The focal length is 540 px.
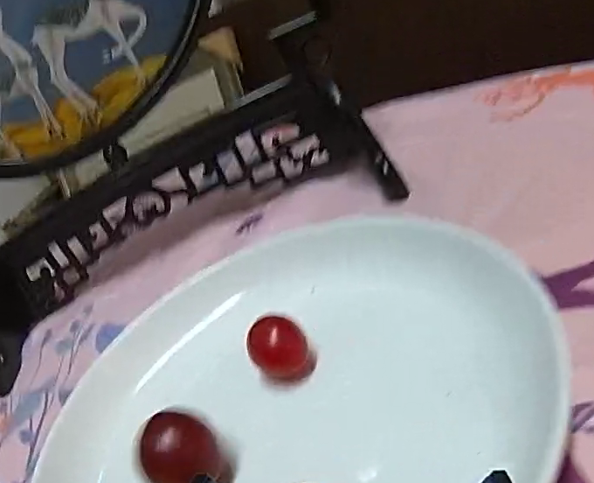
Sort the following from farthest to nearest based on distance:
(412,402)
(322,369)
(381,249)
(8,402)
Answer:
(8,402) > (381,249) > (322,369) > (412,402)

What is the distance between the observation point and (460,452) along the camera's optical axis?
18.4 centimetres

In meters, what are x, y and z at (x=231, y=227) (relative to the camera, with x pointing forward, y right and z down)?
(0.449, -0.055, -0.012)

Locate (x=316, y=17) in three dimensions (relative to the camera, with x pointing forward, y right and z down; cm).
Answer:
(38.3, 1.1, -17.0)

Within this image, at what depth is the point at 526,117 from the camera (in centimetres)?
39.9

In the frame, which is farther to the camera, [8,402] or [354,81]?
[354,81]

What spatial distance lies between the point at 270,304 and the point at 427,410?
0.425 ft

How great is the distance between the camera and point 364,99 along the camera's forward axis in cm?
111.3

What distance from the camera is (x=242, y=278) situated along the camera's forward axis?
32.2 centimetres

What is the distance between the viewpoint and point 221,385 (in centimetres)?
28.1

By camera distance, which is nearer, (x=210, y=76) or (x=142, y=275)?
(x=142, y=275)

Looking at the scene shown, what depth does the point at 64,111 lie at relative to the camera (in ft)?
1.303

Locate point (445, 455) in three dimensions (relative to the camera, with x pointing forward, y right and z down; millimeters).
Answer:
(186, 56, 80)

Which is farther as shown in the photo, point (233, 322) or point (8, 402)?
point (8, 402)

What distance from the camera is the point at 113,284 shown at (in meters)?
0.463

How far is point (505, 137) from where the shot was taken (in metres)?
0.385

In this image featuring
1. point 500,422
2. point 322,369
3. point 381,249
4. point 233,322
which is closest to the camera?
point 500,422

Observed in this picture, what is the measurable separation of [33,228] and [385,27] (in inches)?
32.23

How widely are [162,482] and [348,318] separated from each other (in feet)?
0.416

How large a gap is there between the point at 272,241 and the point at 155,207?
0.548ft

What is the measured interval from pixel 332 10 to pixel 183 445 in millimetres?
320

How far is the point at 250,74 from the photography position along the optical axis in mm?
1159

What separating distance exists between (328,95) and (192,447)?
27.6 cm
